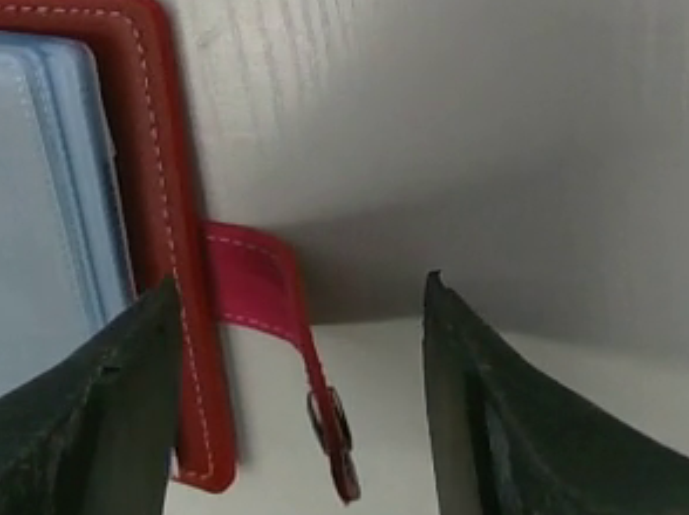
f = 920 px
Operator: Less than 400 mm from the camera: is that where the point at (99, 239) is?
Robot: yes
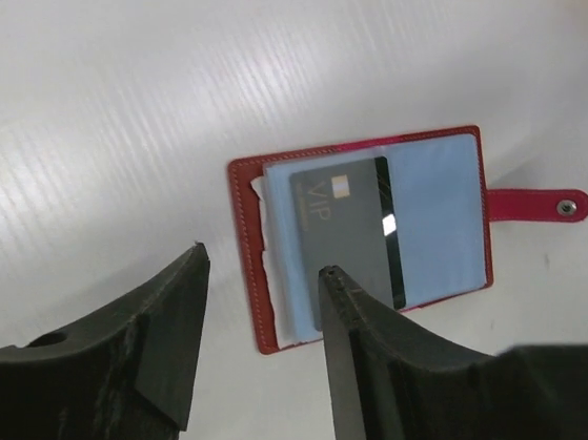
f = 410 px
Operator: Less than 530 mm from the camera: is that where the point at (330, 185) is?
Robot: yes
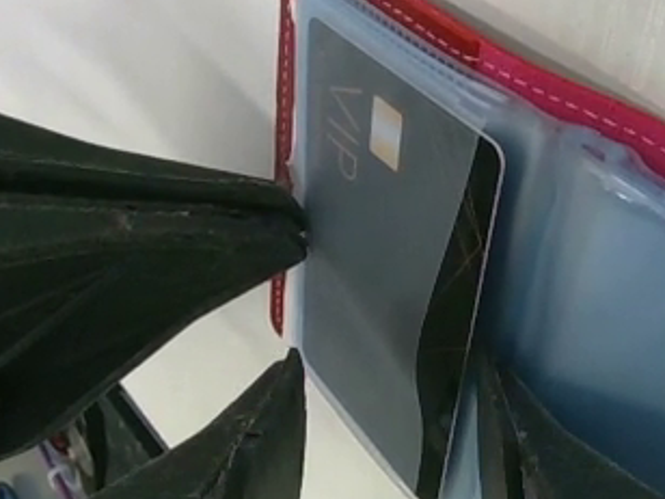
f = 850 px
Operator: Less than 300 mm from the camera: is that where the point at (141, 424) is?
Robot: no
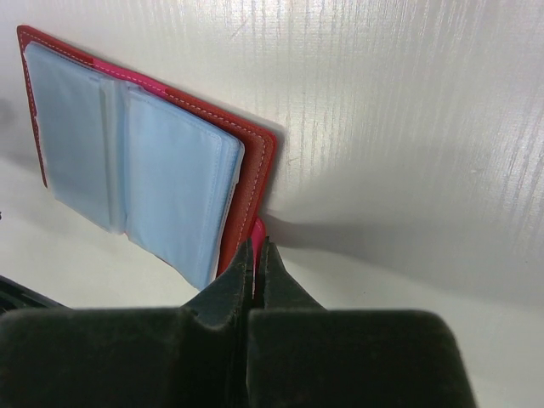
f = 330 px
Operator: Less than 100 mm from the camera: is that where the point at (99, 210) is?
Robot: no
